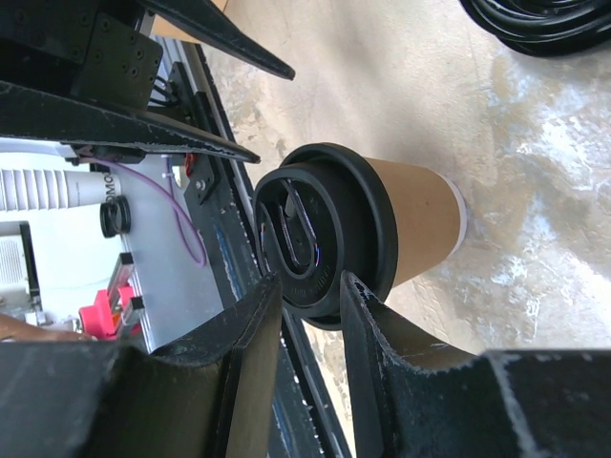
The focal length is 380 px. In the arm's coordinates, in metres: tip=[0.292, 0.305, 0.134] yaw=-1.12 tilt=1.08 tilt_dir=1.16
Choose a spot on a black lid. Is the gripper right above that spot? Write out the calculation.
Black lid: at (323, 210)
Spot straight below the gripper: (421, 256)
Offset right in the picture ≈ -0.008 m
Offset up in the picture ≈ 0.026 m
Picture right, in the arm's axes = (cos(yaw), sin(yaw)) = (cos(-1.12), sin(-1.12)) = (0.436, -0.900)
Picture up, in the arm's axes = (-sin(yaw), cos(yaw)) = (0.900, 0.436)
Move = offset right × picture right + offset up × picture up = -0.008 × (0.436, -0.900) + 0.026 × (0.900, 0.436) = (0.020, 0.019) m
Target = tip + move = (0.292, 0.305) + (0.020, 0.019) = (0.312, 0.324) m
Distance to move = √(0.020² + 0.019²) = 0.028 m
Lined up (within 0.02 m)? 0.028 ≥ 0.02, so no
